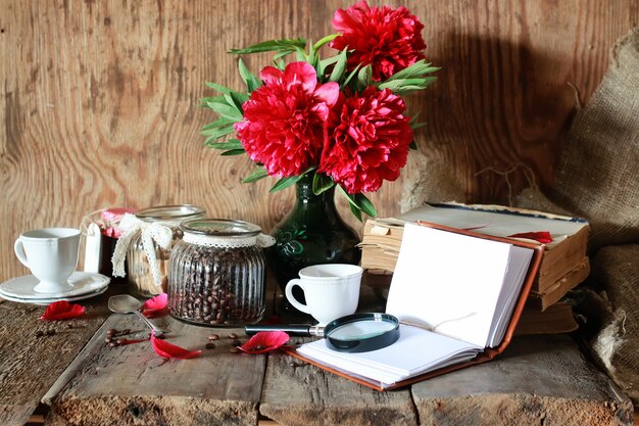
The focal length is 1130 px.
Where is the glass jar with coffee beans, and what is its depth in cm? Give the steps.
Position in the image: (217, 273)
Edge pixels: (208, 325), (228, 220)
Size in pixels = √((228 - 208)² + (325 - 220)²) = 107 px
Physical size ≈ 11.1 cm
Distance from the camera = focal length × physical size / size in pixels = 1130 × 11.1 / 107 = 117.2 cm
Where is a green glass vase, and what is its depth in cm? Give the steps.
Position in the image: (310, 239)
Edge pixels: (283, 312), (331, 188)
Size in pixels = √((331 - 283)² + (312 - 188)²) = 133 px
Physical size ≈ 14.5 cm
Distance from the camera = focal length × physical size / size in pixels = 1130 × 14.5 / 133 = 123.2 cm
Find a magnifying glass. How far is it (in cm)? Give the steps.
Position in the image: (346, 331)
Edge pixels: (244, 329), (397, 333)
Size in pixels = √((397 - 244)² + (333 - 329)²) = 153 px
Physical size ≈ 14.9 cm
Distance from the camera = focal length × physical size / size in pixels = 1130 × 14.9 / 153 = 110.0 cm
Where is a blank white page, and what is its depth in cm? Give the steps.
Position in the image: (448, 282)
Edge pixels: (397, 258), (497, 303)
Size in pixels = √((497 - 397)² + (303 - 258)²) = 110 px
Physical size ≈ 10.9 cm
Distance from the camera = focal length × physical size / size in pixels = 1130 × 10.9 / 110 = 112.0 cm
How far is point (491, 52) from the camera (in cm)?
138.5
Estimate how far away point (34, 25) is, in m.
1.375
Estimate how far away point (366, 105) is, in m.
1.152
